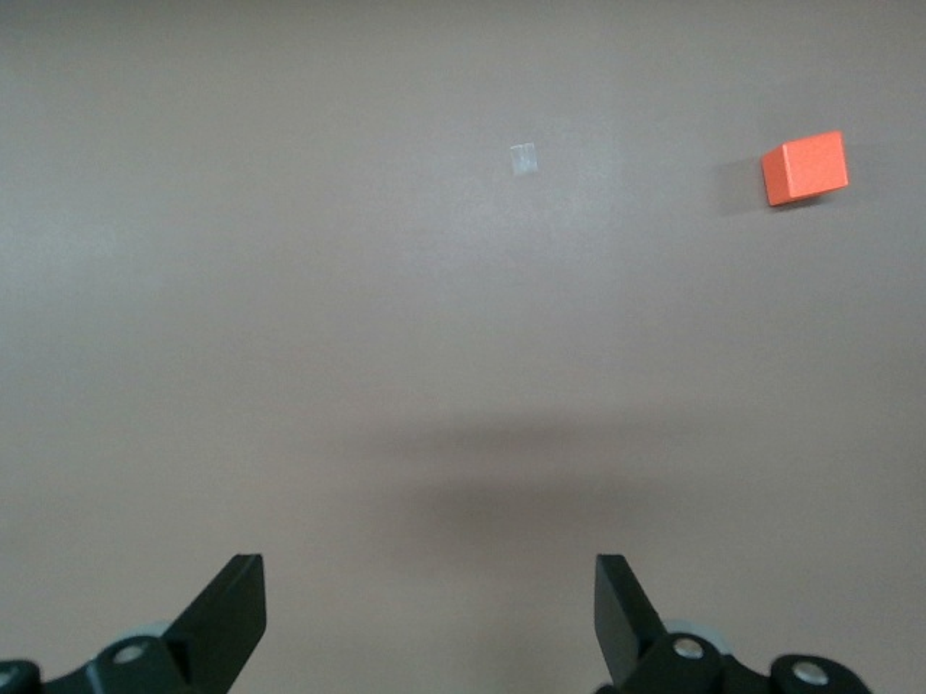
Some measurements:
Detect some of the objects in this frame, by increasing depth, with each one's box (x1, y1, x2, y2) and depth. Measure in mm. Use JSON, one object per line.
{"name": "orange cube", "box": [761, 130, 849, 205], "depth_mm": 502}
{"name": "clear tape piece", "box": [511, 143, 537, 176], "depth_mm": 558}

